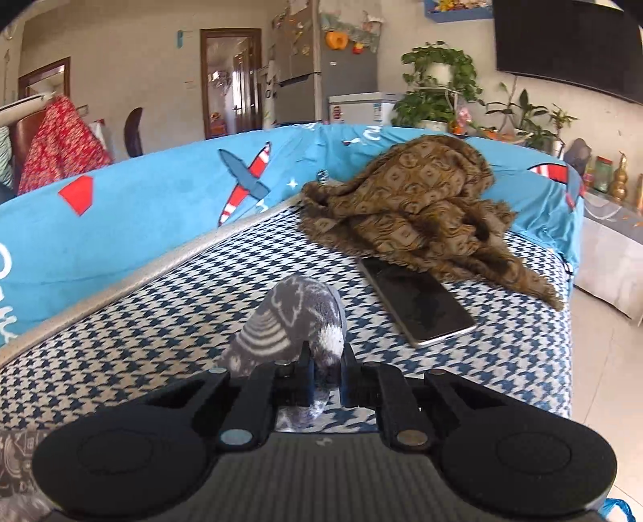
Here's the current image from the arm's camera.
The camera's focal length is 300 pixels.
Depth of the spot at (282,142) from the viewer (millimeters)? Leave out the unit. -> 579
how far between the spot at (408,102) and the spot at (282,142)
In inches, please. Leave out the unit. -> 46.4
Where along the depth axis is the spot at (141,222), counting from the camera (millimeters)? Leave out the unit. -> 378
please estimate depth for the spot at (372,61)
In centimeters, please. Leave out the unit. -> 181.2
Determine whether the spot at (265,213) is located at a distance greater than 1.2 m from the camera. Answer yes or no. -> No
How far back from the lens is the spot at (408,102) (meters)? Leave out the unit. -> 1.376
